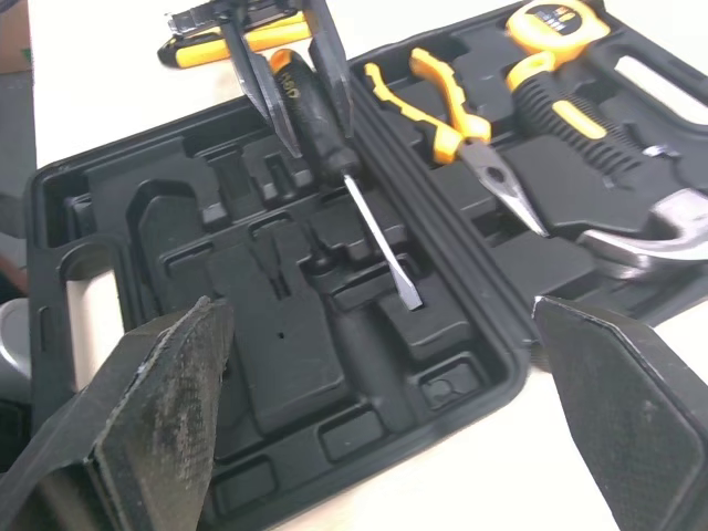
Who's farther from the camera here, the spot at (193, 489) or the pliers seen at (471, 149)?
The pliers seen at (471, 149), I'd say.
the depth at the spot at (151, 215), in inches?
9.7in, roughly.
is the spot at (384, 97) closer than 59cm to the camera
Yes
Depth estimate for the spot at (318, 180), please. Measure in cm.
The camera is 24.3cm from the spot at (318, 180).
